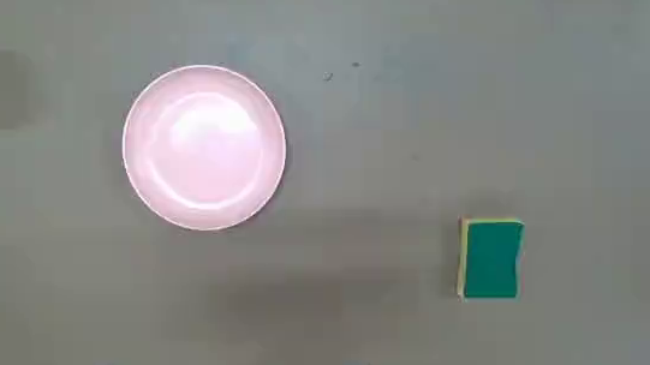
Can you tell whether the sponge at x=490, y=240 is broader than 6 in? no
